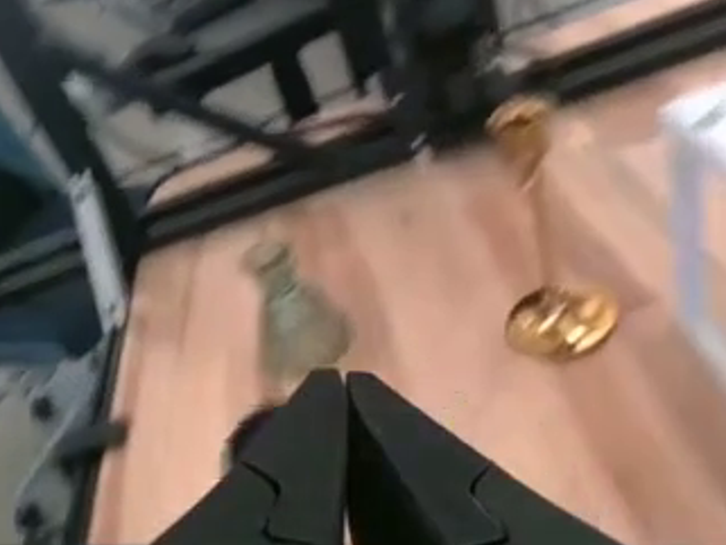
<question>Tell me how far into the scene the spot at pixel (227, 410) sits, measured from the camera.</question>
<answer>About 53.4 cm</answer>
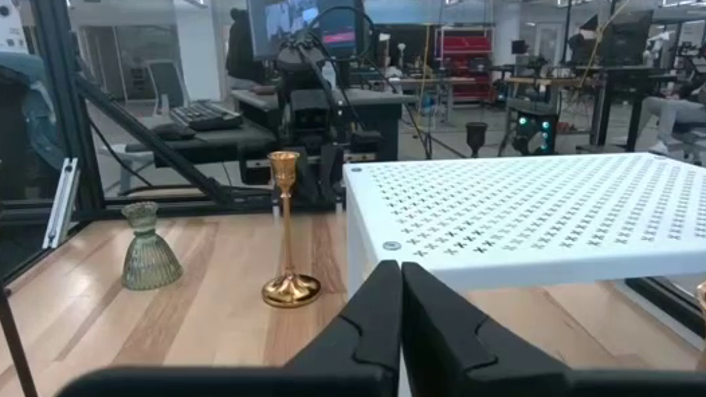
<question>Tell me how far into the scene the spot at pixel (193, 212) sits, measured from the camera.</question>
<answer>About 74.9 cm</answer>
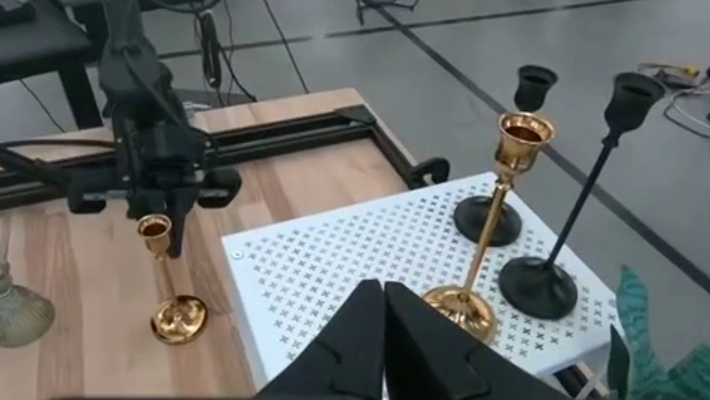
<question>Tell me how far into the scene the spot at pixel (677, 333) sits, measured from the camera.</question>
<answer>About 168.0 cm</answer>
